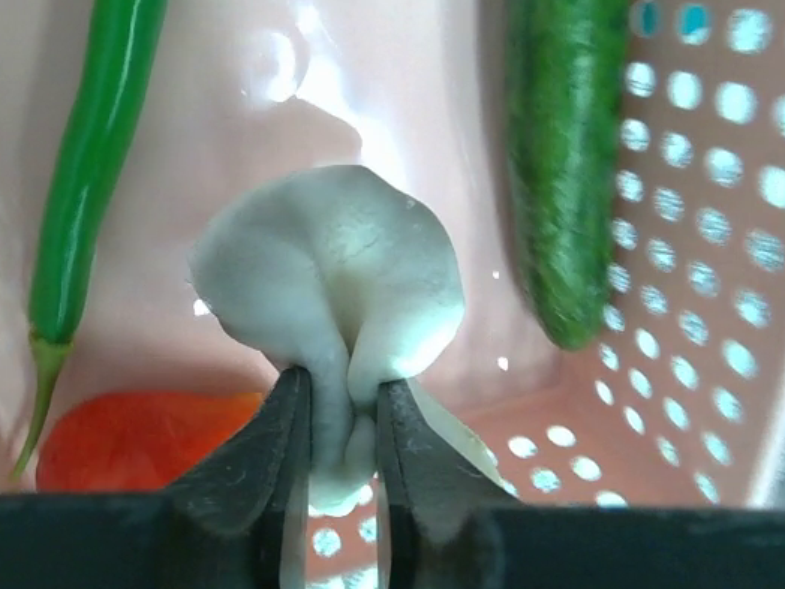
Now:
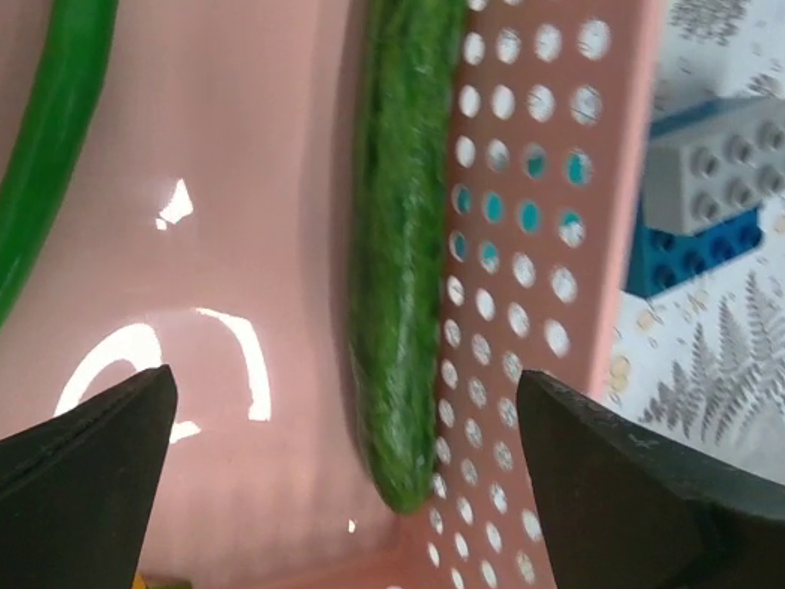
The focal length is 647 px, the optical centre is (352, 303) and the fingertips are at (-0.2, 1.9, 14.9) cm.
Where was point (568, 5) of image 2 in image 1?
out of view
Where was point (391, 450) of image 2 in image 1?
[559, 278]
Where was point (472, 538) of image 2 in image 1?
[654, 374]
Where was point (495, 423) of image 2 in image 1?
[691, 240]
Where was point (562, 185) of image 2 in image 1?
out of view
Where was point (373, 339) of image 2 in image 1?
[538, 145]
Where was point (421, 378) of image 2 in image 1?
[597, 192]
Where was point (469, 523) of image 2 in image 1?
[652, 358]
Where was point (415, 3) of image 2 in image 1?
out of view
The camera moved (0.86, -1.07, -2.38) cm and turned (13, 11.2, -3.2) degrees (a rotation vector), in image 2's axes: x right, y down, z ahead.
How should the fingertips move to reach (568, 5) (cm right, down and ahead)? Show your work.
Same point in image 1: out of view, so can't triangulate
Depth ~ 15.2 cm
Right of the camera = (x - centre x) * depth / focal length = (568 - 352) * 15.2 / 647 = 5.1 cm
Down from the camera = (y - centre y) * depth / focal length = (5 - 303) * 15.2 / 647 = -7.0 cm
From the fingertips = (right, down, depth) - fingertips = (5.1, -7.0, 15.2) - (-0.2, 1.9, 14.9) = (5.3, -8.9, 0.3) cm
Would the fingertips close on that exact spot? no
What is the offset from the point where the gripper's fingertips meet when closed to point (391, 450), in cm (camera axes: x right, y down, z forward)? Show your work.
Same point in image 1: (559, 278)
Lens distortion: small
Without the rotation = (559, 278) rotated by (-13, -11.2, 3.2) degrees = (425, 433)
Shift in x = 425 - 391 = 34 px
Pixels from centre = 425 - 352 = 73 px
Depth = (focal length * move right - pixels from centre * move ahead) / shift = (647 * 0.86 - 73 * (-2.38)) / 34 = (556.42 - (-173.74)) / 34 = 730.16 / 34 = 21.5 cm
Right of the camera = (x - centre x) * depth / focal length = (391 - 352) * 21.5 / 647 = 1.3 cm
Down from the camera = (y - centre y) * depth / focal length = (450 - 303) * 21.5 / 647 = 4.9 cm
From the fingertips = (right, down, depth) - fingertips = (1.3, 4.9, 21.5) - (-0.2, 1.9, 14.9) = (1.5, 3.0, 6.6) cm
Would the fingertips close on that exact spot? no
